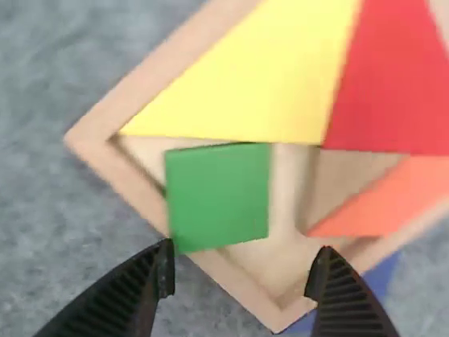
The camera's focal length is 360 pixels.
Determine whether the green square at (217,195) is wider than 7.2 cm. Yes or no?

No.

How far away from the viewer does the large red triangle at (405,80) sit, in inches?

4.8 in.

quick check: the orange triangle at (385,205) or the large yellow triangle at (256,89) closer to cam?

The large yellow triangle.

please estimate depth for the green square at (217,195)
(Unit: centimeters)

13.0 cm.

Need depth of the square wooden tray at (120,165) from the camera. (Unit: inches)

4.9 in.

